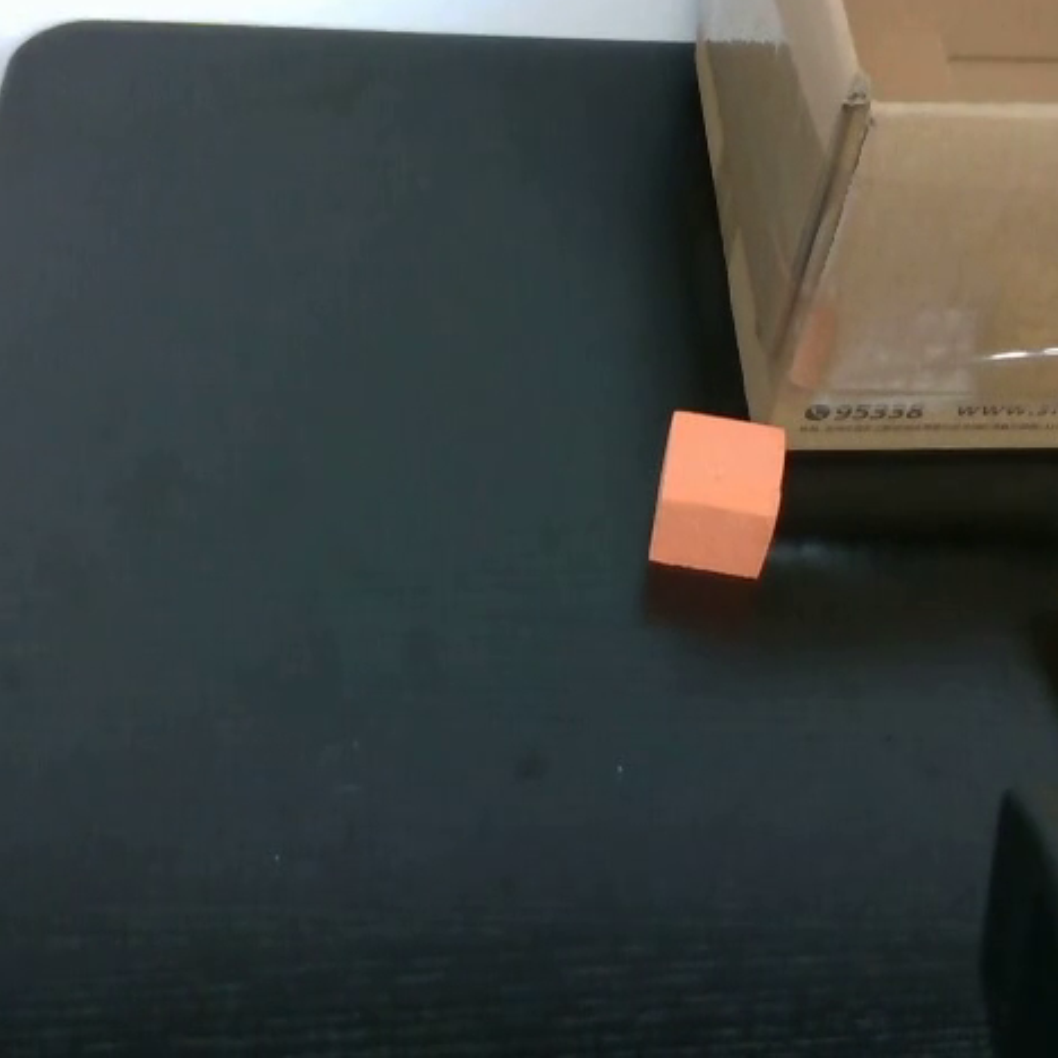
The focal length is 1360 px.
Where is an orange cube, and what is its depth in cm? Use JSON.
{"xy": [720, 493], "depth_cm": 42.2}
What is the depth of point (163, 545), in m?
0.442
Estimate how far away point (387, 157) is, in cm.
55.6
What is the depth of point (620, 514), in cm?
45.8
